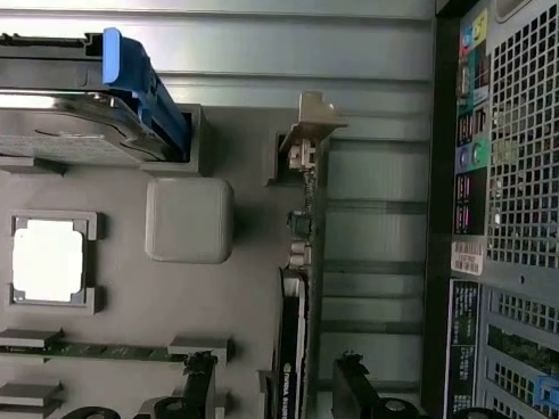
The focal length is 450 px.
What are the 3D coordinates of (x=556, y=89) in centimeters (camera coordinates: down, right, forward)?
(-4.9, 11.4, 19.6)

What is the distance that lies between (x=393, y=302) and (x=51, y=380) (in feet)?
0.755

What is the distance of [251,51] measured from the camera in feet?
0.983

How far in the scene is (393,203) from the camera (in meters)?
0.299

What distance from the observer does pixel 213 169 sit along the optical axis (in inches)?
11.38

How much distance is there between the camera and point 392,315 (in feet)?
0.973

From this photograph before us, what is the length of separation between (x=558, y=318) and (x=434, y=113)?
0.471 feet

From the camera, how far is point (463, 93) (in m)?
0.276

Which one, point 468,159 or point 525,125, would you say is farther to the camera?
point 468,159

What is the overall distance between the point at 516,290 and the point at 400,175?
110 mm

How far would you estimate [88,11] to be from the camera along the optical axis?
0.971ft

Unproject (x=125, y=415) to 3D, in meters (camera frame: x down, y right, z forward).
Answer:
(0.134, -0.100, 0.278)

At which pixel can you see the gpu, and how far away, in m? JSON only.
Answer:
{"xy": [287, 354], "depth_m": 0.213}

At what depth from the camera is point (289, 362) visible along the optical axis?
0.698 feet

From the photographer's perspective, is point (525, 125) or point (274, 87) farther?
point (274, 87)

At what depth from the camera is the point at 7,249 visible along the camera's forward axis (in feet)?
0.909

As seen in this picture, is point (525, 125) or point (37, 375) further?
point (37, 375)

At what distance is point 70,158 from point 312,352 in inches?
7.46
